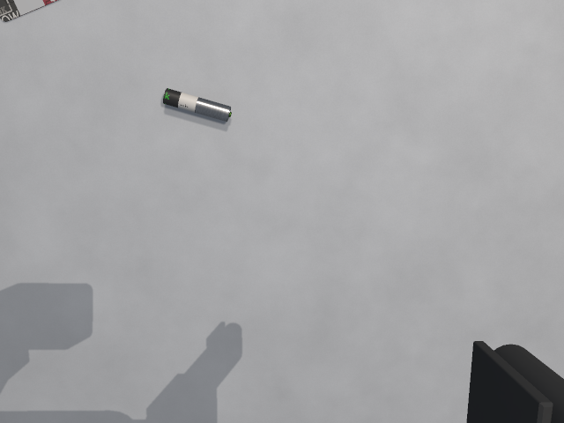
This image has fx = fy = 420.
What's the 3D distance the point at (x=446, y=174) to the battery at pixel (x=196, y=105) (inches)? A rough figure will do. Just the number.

7

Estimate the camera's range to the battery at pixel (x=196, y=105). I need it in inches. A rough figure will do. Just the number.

11

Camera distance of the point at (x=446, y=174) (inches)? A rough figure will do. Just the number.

12

